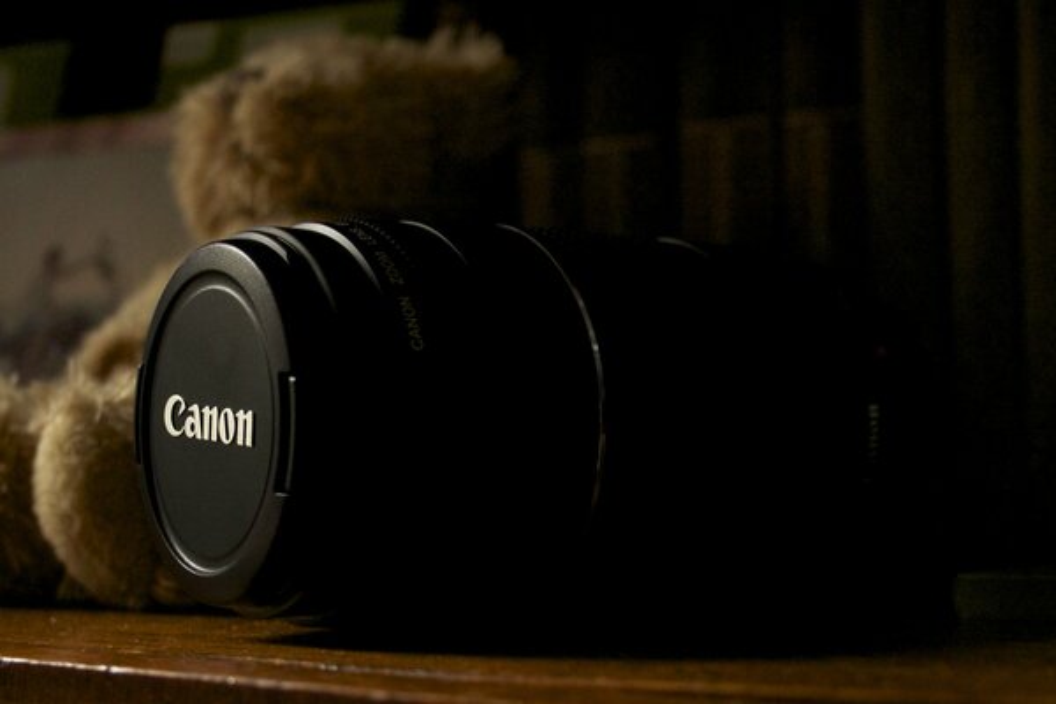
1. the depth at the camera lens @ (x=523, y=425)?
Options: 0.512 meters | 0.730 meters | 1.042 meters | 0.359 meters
0.359 meters
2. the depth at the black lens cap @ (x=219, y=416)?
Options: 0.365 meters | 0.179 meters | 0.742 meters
0.365 meters
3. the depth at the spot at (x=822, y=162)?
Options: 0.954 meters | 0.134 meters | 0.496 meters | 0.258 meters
0.496 meters
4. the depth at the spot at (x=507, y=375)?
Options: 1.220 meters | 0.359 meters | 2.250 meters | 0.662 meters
0.359 meters
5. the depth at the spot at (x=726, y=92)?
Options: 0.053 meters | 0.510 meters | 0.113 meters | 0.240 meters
0.510 meters
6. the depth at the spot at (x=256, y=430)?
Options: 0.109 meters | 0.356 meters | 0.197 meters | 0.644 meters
0.356 meters
